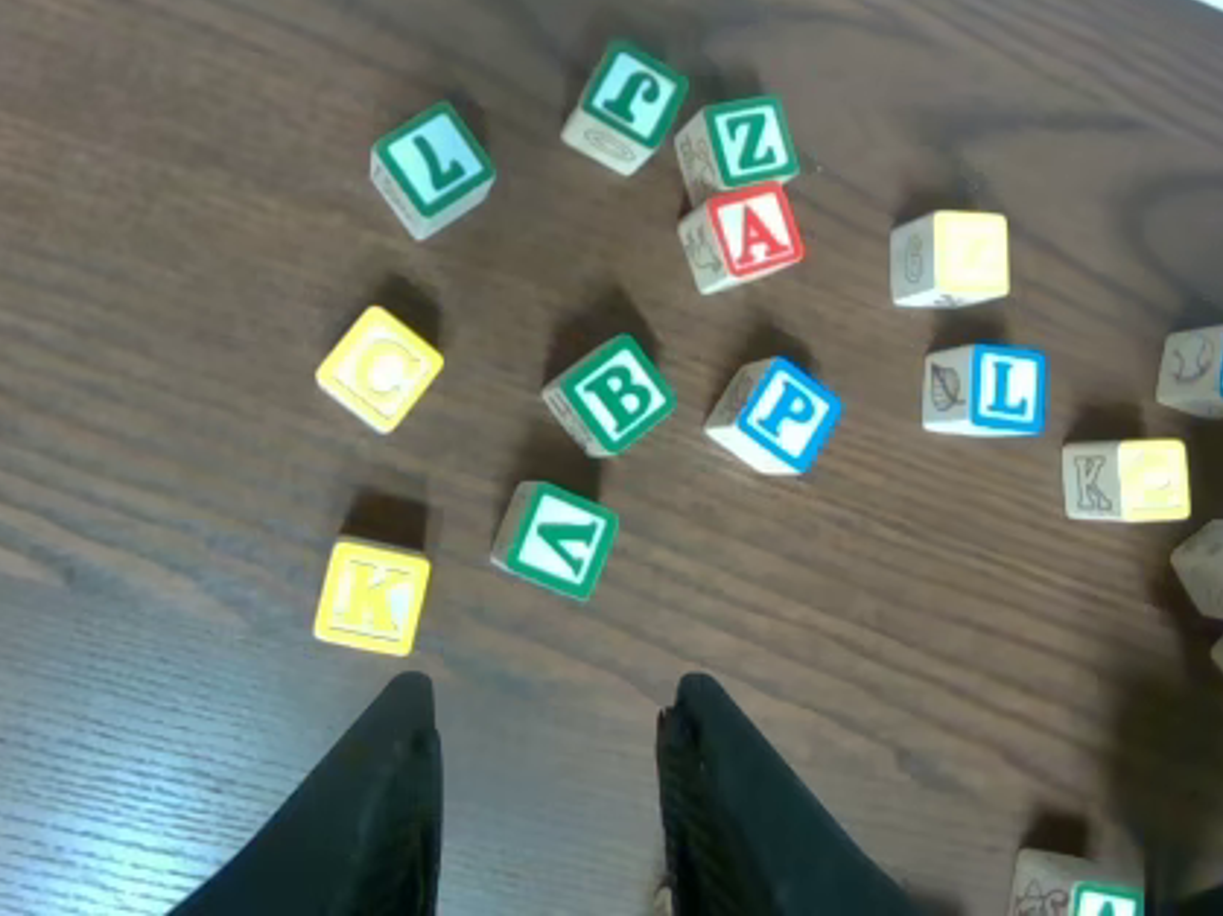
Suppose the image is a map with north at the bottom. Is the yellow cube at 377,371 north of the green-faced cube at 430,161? Yes.
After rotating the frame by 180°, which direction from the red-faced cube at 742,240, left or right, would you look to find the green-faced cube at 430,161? Right.
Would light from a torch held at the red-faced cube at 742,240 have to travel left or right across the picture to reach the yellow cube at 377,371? Left.
